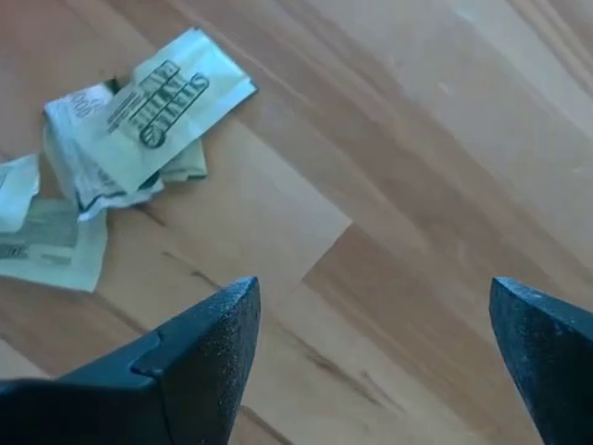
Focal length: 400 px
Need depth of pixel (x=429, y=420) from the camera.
Around 6.4 in

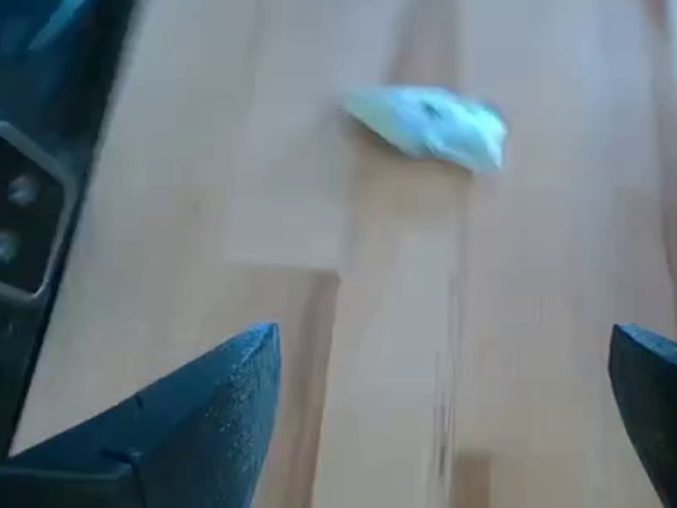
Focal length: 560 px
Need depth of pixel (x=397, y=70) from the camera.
Around 8.5 in

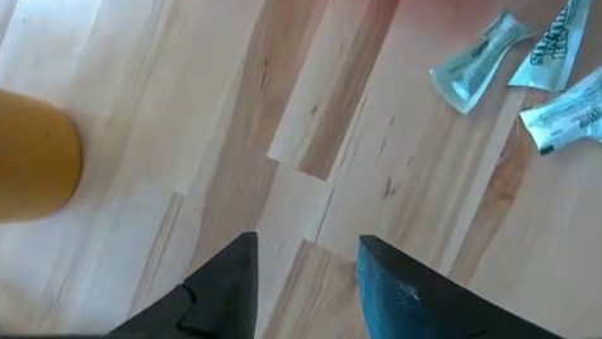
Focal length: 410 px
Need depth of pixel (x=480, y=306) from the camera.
Around 2.7 in

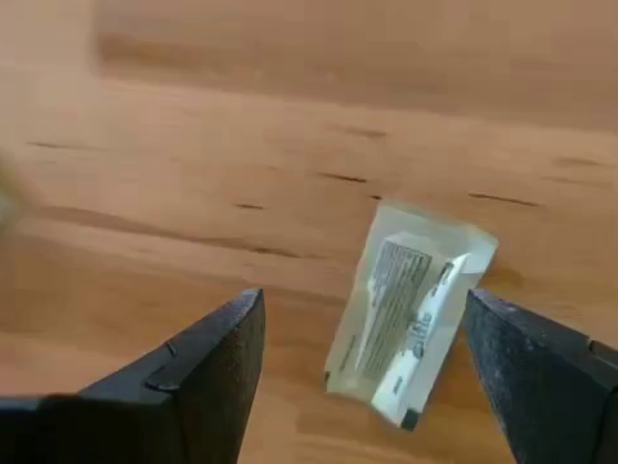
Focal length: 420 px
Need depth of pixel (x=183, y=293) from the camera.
Around 5.4 in

